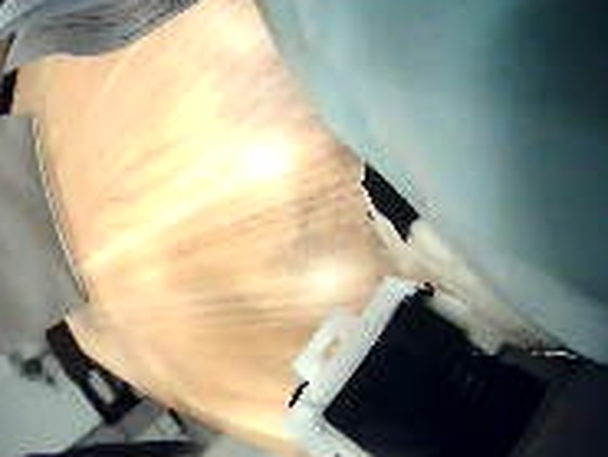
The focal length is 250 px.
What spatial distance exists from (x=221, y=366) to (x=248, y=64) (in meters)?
0.184

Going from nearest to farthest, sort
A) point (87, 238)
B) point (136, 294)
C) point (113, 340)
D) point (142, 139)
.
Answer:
point (142, 139) → point (136, 294) → point (87, 238) → point (113, 340)

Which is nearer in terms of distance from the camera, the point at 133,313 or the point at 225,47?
the point at 225,47

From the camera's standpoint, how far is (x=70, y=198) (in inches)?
8.06

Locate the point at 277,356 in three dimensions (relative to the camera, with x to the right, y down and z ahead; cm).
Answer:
(-1.4, 7.2, 12.7)

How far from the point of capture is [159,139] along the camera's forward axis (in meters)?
0.117

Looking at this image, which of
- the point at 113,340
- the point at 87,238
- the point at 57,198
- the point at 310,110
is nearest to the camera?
the point at 310,110

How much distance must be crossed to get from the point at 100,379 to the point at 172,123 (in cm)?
280.0

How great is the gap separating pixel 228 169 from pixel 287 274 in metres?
0.053

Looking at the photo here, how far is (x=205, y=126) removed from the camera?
102 millimetres

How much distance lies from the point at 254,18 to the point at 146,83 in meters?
0.075

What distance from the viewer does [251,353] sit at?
0.448 feet

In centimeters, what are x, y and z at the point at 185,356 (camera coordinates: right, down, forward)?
(-9.9, 10.9, 18.0)

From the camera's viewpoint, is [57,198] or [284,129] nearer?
[284,129]

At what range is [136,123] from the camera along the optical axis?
121mm

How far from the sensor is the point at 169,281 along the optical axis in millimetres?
152

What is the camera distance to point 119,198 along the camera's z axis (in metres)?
0.151

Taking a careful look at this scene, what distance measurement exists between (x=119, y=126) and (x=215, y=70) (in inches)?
3.57

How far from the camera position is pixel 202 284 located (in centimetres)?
13.6

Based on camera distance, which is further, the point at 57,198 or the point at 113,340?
the point at 113,340

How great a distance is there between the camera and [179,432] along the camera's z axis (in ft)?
7.769

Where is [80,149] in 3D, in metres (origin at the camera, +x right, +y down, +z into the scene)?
(-0.200, -0.076, 0.165)

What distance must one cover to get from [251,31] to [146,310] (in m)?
0.219
